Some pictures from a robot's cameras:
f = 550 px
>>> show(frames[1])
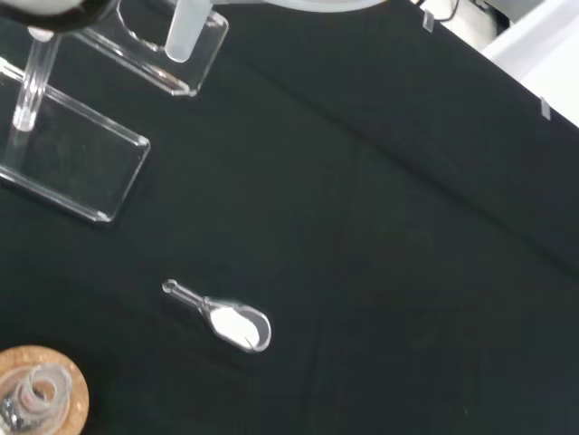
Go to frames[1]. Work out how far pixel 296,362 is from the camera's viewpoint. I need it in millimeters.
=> 521 mm
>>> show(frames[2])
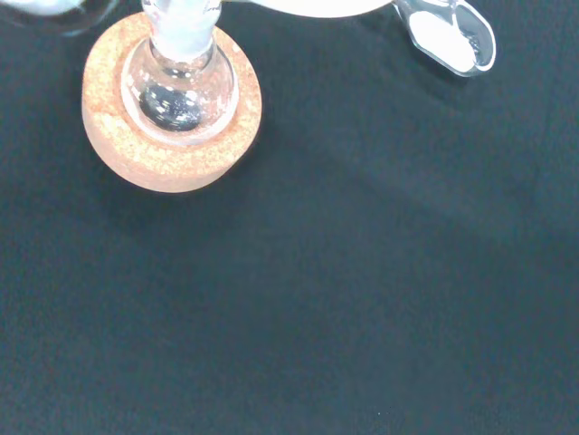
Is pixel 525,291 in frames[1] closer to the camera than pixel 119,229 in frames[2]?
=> no
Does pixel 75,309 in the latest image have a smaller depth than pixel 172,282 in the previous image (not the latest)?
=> yes
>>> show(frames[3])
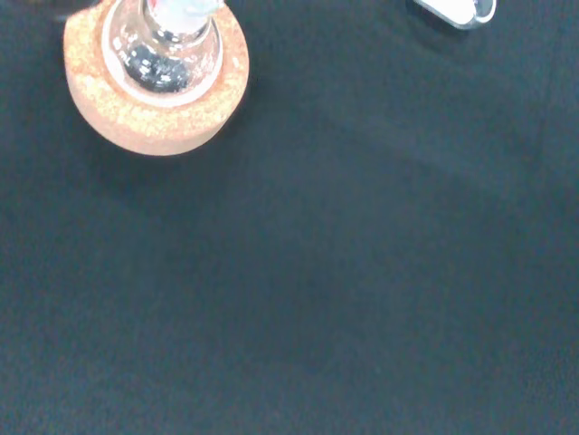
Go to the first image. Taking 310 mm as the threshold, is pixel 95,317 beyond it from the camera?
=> yes
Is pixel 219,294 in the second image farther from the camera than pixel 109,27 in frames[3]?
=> yes
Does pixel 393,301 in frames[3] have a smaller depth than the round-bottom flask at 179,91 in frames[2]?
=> no
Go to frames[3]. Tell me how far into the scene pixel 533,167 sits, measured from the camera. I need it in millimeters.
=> 341 mm
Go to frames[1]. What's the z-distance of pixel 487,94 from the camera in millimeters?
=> 897 mm
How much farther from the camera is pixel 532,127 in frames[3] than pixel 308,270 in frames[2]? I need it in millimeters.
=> 58 mm
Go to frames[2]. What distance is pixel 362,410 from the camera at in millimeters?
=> 284 mm
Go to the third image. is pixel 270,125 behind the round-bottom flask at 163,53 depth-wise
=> yes
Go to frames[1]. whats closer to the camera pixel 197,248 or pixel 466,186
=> pixel 197,248
